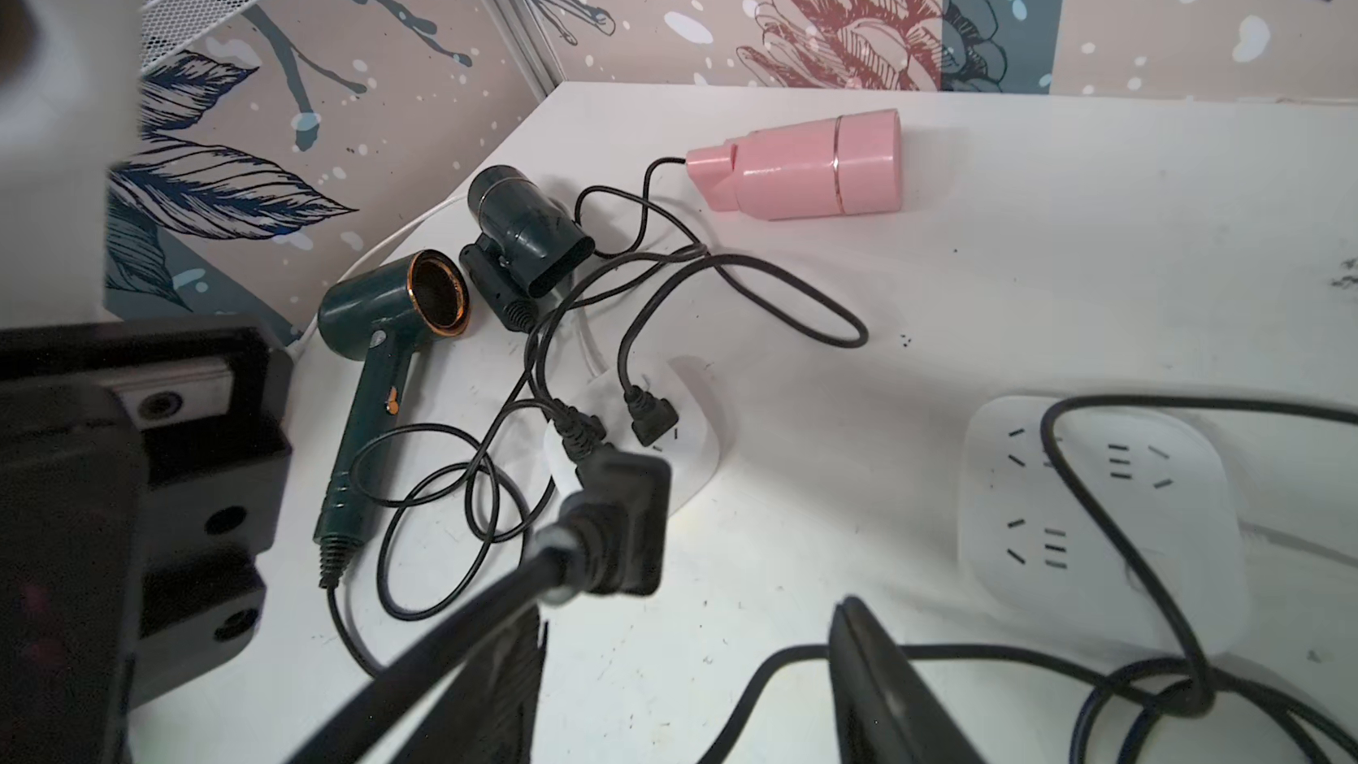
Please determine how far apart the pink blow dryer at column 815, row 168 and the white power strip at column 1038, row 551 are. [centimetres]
25.5
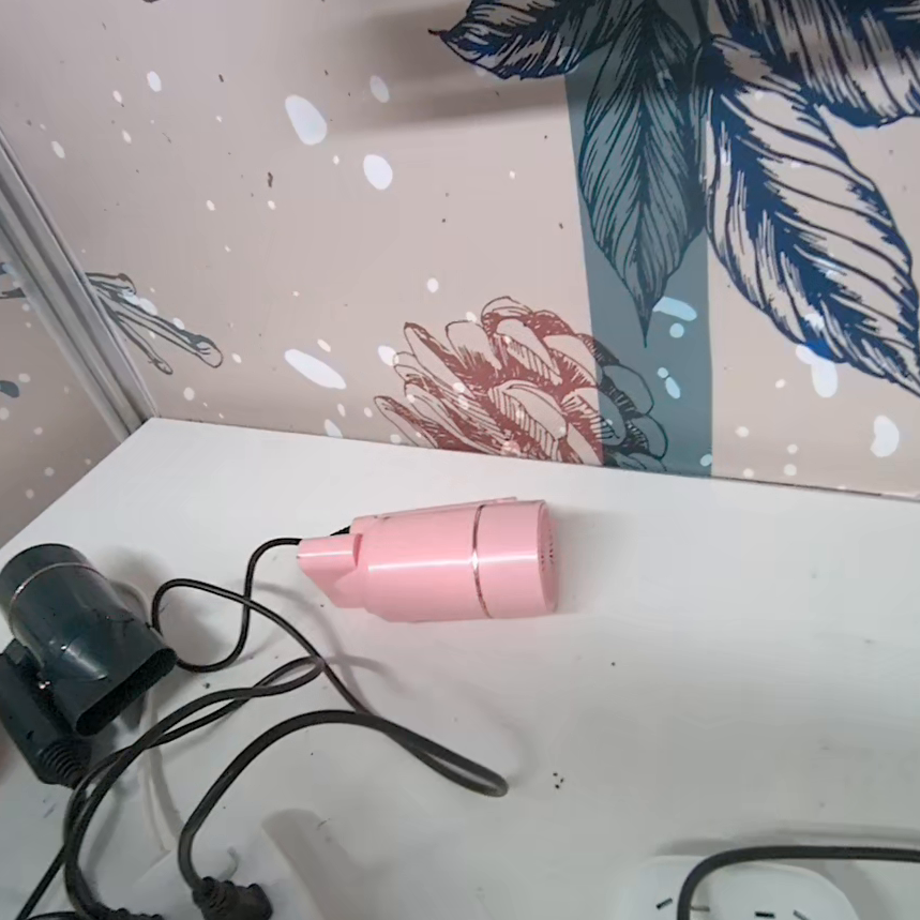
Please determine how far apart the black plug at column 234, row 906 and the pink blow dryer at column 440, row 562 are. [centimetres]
20.1
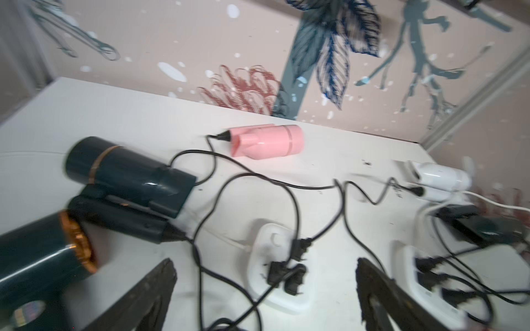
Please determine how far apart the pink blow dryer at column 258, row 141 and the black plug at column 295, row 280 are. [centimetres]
23.1
